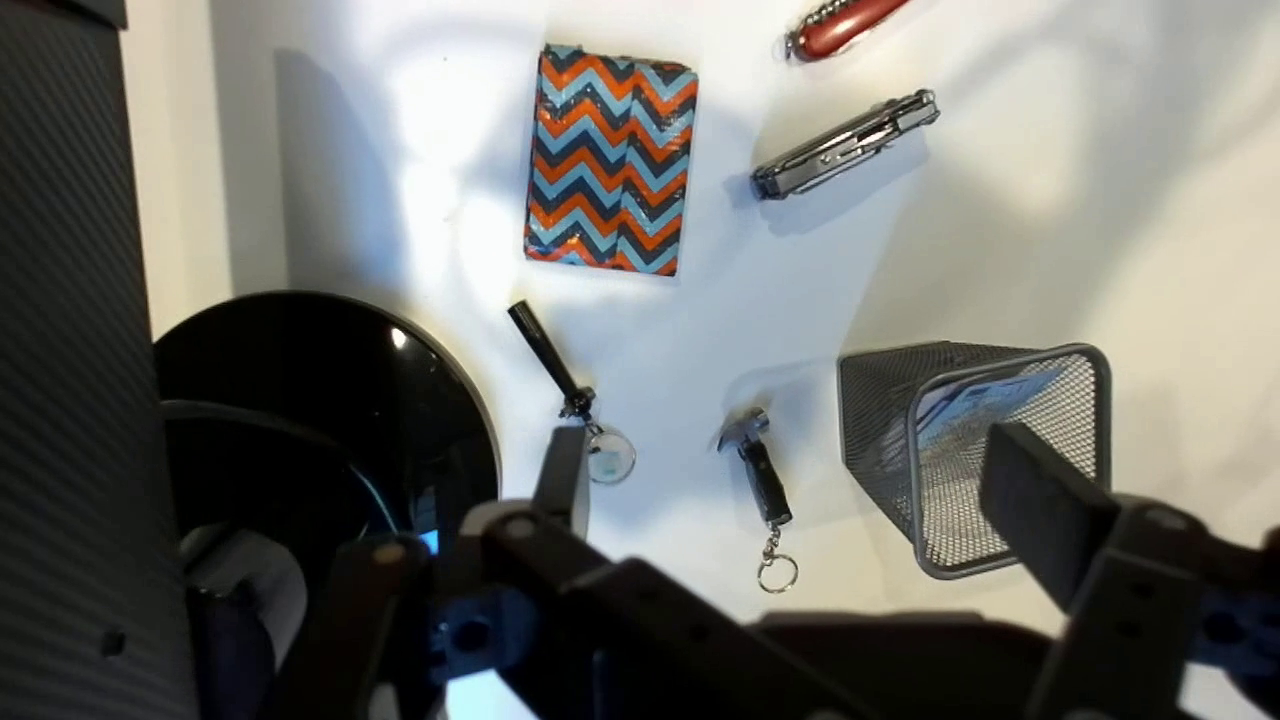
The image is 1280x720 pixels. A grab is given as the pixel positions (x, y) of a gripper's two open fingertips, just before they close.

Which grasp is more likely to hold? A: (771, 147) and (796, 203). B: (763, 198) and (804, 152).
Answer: A

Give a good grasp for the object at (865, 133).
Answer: [[823, 110], [852, 184]]

